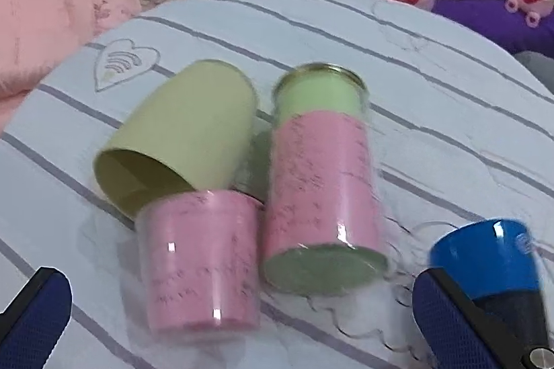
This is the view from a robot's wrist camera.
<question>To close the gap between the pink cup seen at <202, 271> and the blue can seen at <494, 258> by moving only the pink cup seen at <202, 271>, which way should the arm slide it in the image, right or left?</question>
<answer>right</answer>
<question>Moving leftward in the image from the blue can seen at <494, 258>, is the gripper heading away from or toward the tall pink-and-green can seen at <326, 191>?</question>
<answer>toward</answer>
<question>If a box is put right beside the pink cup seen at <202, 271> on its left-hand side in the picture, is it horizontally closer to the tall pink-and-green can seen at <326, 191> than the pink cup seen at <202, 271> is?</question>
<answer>no</answer>
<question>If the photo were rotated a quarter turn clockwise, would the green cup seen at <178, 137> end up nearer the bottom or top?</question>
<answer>top</answer>
